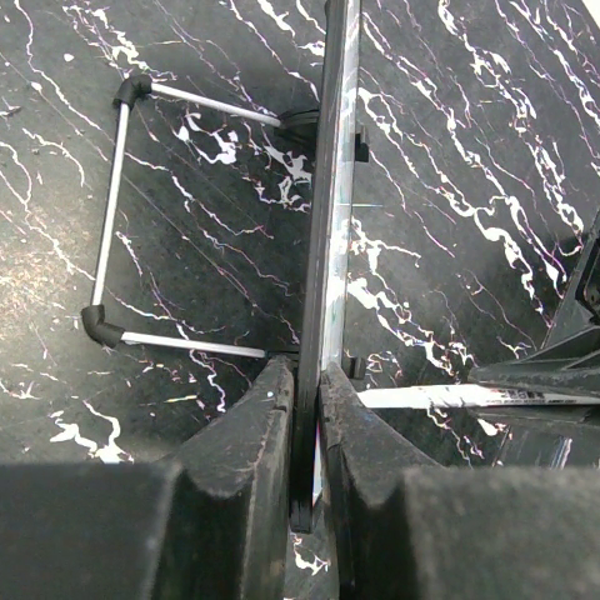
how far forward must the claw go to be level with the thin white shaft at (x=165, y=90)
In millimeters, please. 228
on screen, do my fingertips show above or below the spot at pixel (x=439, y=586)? above
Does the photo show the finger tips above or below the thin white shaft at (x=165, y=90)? below
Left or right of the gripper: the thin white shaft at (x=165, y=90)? left
